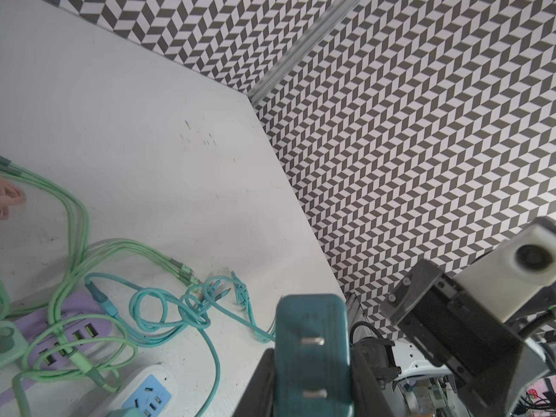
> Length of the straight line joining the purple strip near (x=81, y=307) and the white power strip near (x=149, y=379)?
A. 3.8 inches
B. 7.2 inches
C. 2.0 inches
A
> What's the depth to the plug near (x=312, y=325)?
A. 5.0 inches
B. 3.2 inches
B
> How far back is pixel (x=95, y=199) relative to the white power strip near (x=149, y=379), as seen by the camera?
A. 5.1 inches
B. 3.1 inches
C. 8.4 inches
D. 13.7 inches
B
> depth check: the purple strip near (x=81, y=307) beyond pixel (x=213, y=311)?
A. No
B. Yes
A
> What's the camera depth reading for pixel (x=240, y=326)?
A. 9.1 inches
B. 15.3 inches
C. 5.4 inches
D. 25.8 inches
B
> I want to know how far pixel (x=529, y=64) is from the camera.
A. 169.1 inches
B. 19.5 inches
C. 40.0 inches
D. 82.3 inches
B
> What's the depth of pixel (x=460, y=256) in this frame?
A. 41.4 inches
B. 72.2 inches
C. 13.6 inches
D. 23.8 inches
D
